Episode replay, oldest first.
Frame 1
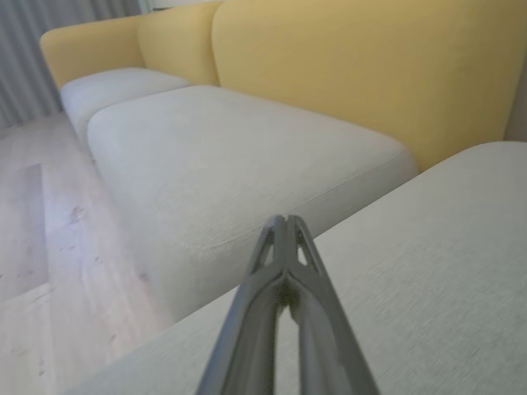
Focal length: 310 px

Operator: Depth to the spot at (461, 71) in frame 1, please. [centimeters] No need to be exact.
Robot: 59
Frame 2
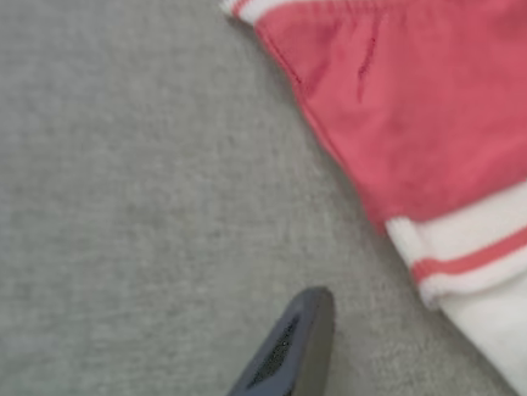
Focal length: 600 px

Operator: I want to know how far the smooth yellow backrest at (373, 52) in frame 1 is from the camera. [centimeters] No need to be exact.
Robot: 72
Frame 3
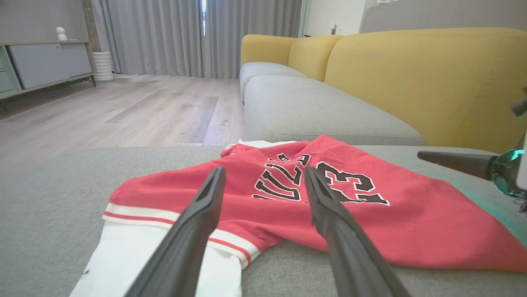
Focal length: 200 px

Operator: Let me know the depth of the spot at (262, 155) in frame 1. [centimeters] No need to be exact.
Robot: 64
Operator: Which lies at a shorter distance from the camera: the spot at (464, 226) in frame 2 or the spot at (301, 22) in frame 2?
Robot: spot at (464, 226) in frame 2
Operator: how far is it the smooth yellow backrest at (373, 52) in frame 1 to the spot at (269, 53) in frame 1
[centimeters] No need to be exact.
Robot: 45
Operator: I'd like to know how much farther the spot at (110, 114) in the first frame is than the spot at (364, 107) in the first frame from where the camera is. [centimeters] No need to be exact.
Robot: 35
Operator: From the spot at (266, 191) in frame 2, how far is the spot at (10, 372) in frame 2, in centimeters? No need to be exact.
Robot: 5
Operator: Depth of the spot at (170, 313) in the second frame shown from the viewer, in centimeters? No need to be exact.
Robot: 11
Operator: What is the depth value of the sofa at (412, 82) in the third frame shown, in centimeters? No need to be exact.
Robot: 77
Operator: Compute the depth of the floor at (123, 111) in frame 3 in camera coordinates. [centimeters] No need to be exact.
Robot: 162
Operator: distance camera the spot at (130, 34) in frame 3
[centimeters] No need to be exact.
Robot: 299
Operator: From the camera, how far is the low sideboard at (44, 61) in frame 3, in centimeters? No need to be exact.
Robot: 163
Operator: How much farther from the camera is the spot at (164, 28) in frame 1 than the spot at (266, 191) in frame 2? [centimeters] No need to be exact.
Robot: 165
